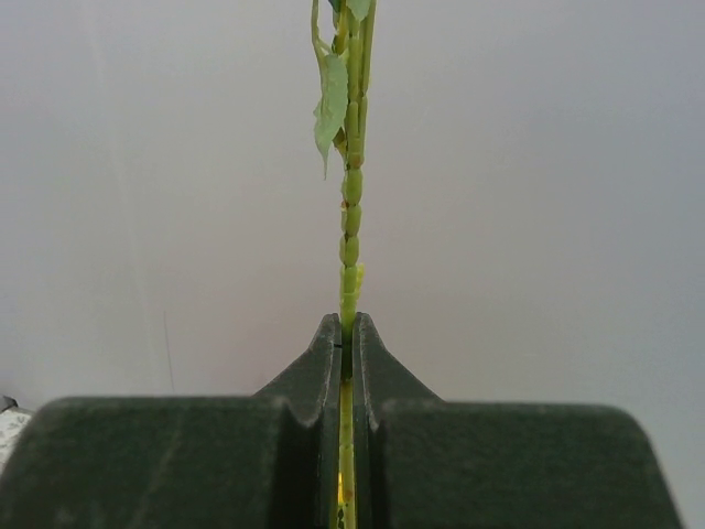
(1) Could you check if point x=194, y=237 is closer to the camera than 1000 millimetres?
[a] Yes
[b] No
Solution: [a]
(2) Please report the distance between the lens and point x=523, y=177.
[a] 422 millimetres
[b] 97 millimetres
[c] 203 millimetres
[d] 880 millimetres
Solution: [a]
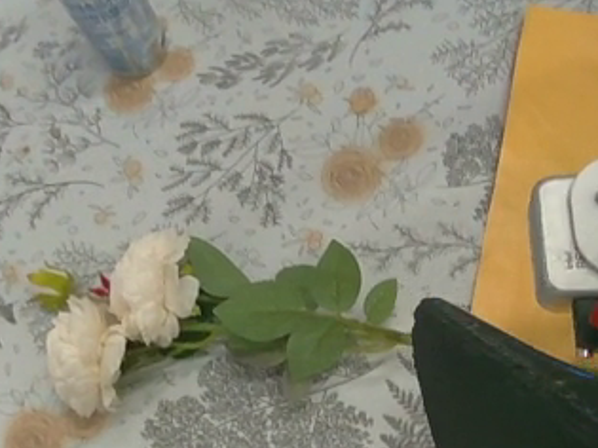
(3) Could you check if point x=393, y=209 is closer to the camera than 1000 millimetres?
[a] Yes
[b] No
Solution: [a]
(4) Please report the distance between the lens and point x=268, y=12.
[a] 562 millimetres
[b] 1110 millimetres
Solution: [a]
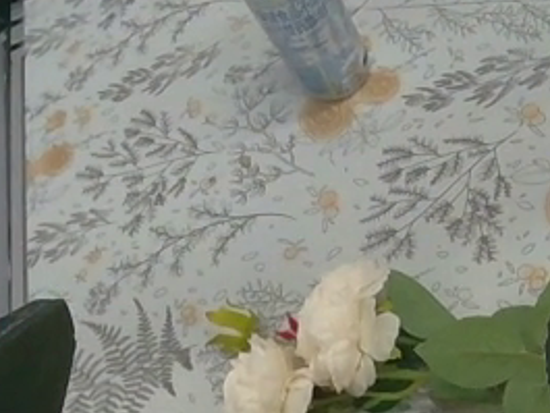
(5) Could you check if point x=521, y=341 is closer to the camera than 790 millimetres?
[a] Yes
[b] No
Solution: [a]
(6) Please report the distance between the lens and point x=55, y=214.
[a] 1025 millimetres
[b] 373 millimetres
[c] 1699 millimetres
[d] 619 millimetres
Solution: [d]
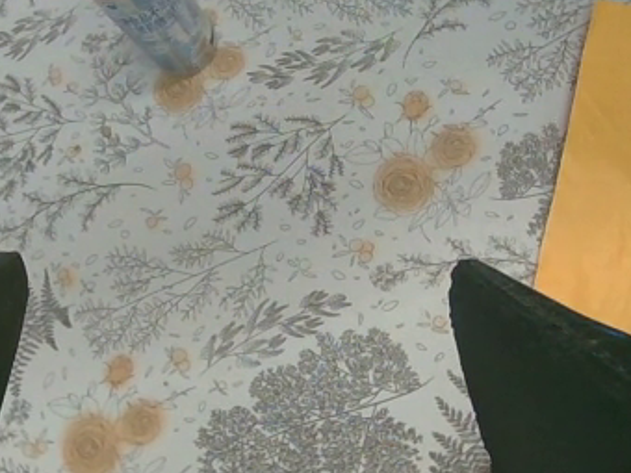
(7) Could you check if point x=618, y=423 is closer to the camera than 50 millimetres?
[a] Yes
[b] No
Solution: [b]
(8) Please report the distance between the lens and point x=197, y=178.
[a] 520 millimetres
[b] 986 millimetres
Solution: [a]
